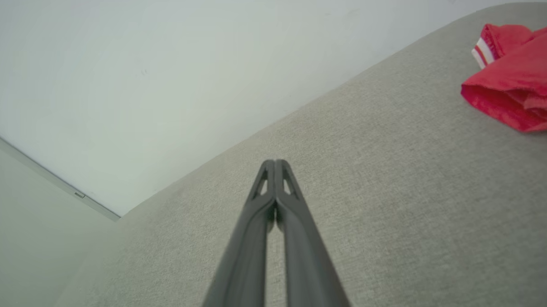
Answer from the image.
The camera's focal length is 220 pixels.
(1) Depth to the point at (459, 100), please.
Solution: 22.3 cm
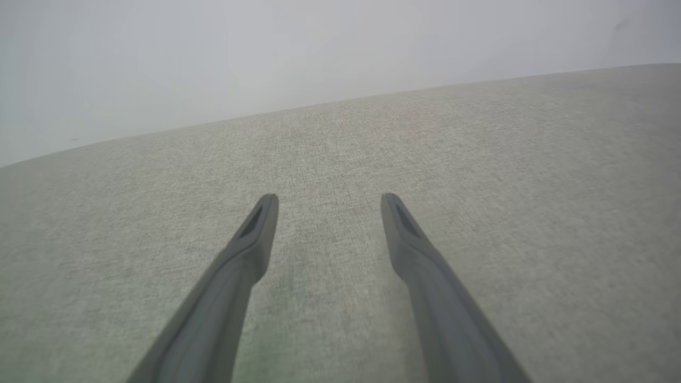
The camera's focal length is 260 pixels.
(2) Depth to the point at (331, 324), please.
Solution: 10.1 cm
